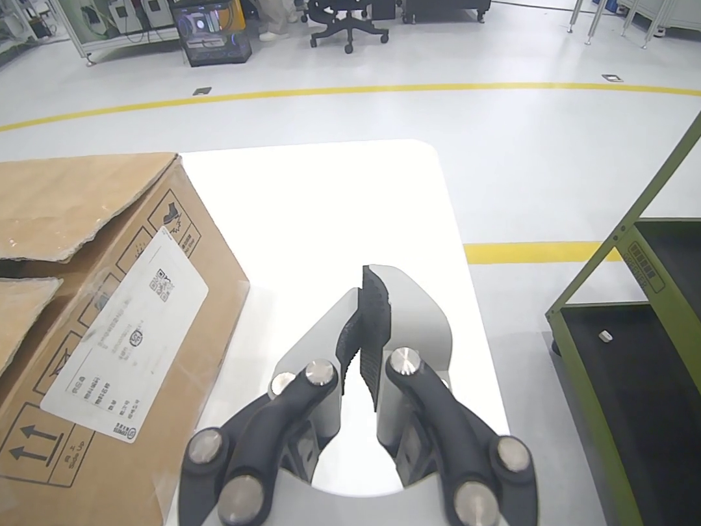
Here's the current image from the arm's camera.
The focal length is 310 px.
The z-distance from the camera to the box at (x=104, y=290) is 17.5 cm.
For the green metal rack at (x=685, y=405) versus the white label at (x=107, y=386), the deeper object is the green metal rack.
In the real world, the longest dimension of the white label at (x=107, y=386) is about 12.8 cm.
